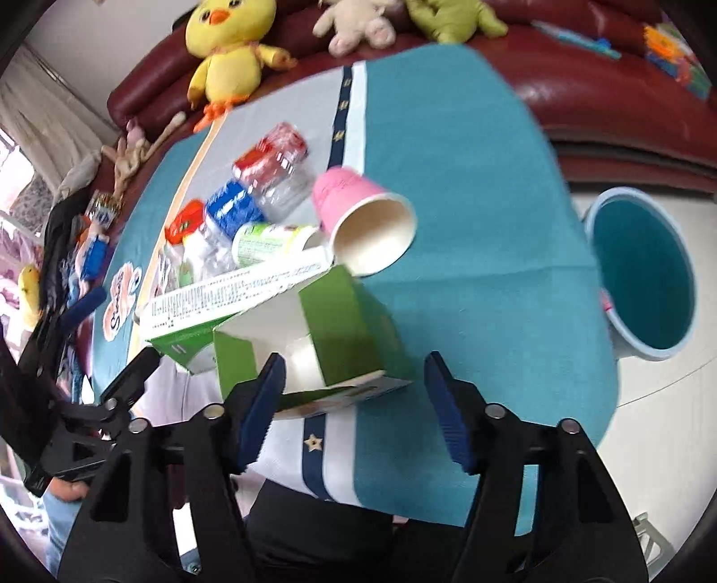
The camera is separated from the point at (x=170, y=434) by 2.5 in.
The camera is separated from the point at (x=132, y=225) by 20.6 in.
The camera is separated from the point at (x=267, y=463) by 8.4 in.
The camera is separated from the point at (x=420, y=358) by 8.1 in.
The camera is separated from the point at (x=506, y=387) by 6.9 in.
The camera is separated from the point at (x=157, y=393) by 11.5 in.
